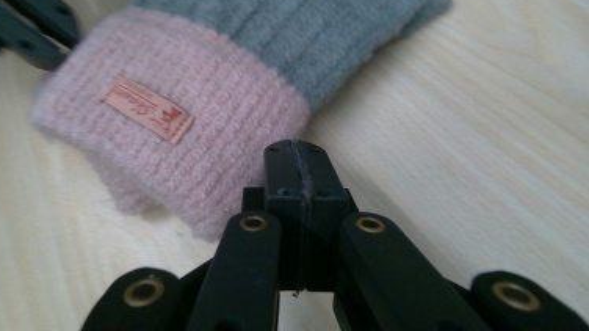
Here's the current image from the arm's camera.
the small label at (135, 99) overall length: 29 millimeters
viewer distance to the small label at (135, 99): 109 millimeters
required jaw opening for the small label at (135, 99): 11 millimeters
